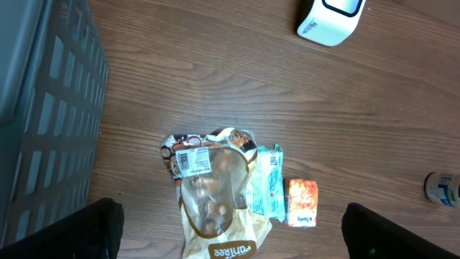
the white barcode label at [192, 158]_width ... 0.05 meters
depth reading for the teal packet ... 0.37 meters
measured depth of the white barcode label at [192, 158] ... 0.34 meters
